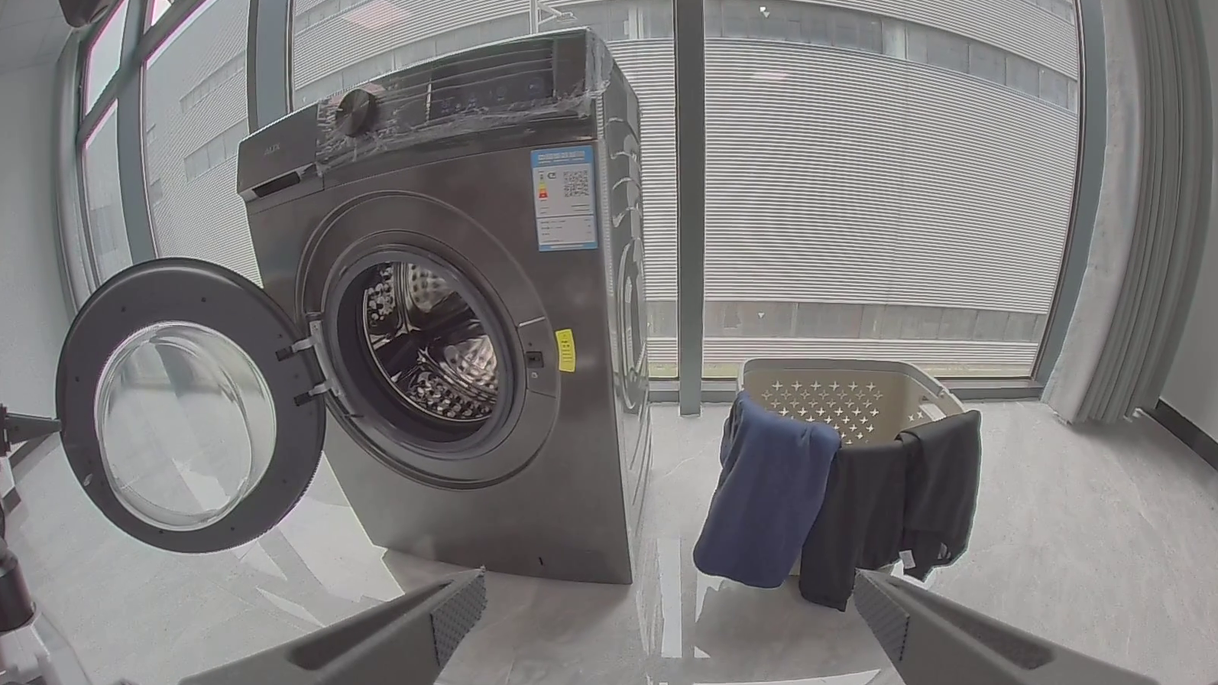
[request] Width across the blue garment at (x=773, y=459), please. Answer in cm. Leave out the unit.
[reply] 15.3
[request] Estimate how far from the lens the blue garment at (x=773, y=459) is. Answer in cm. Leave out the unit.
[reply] 53.6
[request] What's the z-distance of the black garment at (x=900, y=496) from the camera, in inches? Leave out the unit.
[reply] 21.5
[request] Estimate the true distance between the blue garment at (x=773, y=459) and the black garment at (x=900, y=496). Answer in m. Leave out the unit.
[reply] 0.226
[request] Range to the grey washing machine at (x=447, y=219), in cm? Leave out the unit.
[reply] 41.1
